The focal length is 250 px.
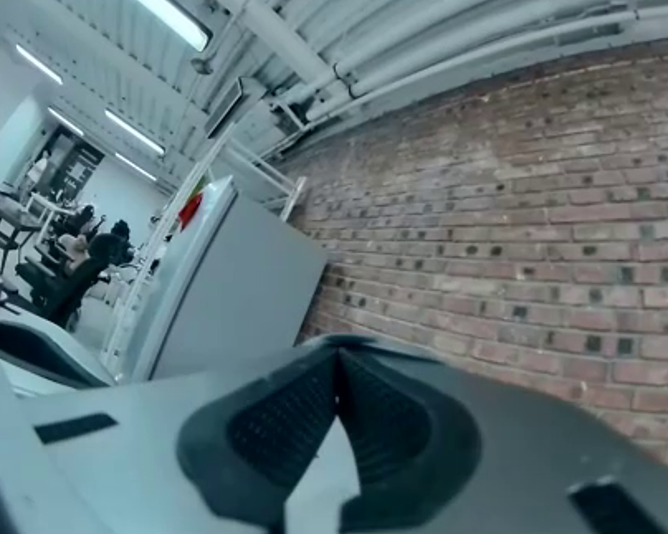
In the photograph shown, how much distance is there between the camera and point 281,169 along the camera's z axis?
2140 millimetres

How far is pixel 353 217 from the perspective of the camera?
118.9cm

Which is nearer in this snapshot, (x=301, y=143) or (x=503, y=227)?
(x=503, y=227)

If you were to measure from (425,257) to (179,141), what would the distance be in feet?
13.232

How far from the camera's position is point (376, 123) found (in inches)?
54.60

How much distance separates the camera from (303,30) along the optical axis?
1226 mm

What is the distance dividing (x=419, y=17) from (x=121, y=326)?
6.608 ft

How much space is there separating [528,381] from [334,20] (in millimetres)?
1984

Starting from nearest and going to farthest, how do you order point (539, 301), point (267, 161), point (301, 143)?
point (539, 301) → point (301, 143) → point (267, 161)

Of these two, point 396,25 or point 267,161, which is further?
point 267,161

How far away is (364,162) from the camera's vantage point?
1.304 metres

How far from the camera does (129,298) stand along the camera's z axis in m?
1.037

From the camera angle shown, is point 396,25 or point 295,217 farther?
point 295,217

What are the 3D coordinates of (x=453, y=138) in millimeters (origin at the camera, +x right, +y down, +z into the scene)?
(525, -544, 918)

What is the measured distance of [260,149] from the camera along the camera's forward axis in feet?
7.519

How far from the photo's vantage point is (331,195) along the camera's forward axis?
1.395m

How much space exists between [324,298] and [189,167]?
403.6cm

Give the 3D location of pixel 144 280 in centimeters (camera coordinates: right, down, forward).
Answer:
(-92.5, 9.9, 108.3)

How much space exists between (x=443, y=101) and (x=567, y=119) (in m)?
0.641

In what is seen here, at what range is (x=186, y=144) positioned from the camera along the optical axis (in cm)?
320.5

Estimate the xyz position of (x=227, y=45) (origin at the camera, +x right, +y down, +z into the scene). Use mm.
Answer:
(-921, -1780, 1473)

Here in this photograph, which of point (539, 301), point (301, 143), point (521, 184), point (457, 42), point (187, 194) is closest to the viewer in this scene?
point (539, 301)

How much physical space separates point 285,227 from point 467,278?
0.661 meters
